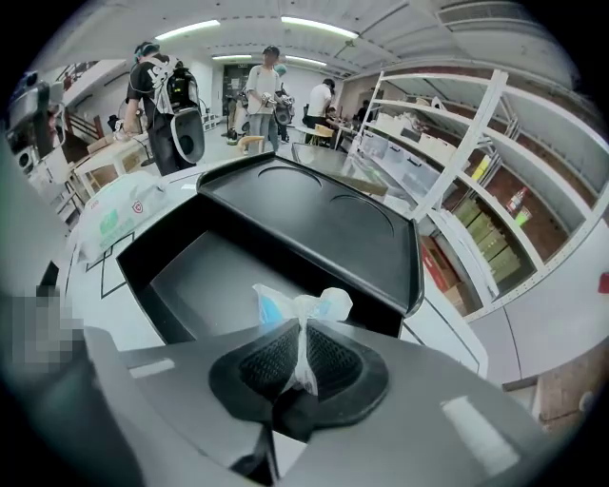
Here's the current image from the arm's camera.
Between the surface at column 331, row 304 and the surface at column 343, row 255, the distance is 43 mm.
Taking depth into account, the surface at column 284, row 169 and the surface at column 345, row 148 are 4358 mm apart.
The z-distance from the camera to the surface at column 343, row 255 is 123 mm.
Of the surface at column 331, row 304 and the surface at column 233, row 151, the lower depth value goes to the surface at column 331, row 304.
From the camera's viewpoint, the farther of the surface at column 410, row 159 and the surface at column 284, row 169 is the surface at column 410, row 159.
The surface at column 383, row 147 has a depth from the camera of 1611 mm.
Between the surface at column 233, row 151 and the surface at column 383, row 147, the distance is 2626 mm.
